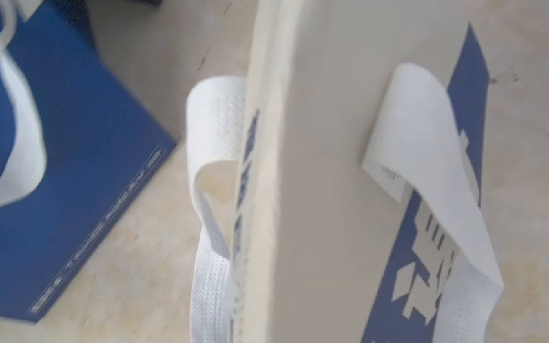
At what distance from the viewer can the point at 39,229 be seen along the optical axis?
11.92 inches

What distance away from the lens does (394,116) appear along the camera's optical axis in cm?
12.4

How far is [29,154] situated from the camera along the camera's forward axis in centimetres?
25.4

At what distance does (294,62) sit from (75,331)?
0.340 m

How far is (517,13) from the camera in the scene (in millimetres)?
364

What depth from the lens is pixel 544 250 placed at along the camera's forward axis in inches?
11.86

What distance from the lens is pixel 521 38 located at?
356 mm

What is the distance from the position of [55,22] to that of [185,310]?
203mm

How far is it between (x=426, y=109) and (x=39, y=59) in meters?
0.216

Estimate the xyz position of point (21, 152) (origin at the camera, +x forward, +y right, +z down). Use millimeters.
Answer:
(255, -151, -9)

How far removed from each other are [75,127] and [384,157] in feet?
0.766

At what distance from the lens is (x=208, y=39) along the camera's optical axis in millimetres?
410

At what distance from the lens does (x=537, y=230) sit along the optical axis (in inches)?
12.08

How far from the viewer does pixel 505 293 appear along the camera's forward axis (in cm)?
29.6

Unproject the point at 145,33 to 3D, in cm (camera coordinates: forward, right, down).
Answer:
(42.7, -12.3, -11.5)

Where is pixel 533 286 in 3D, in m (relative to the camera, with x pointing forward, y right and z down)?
(0.295, 0.173, 0.074)
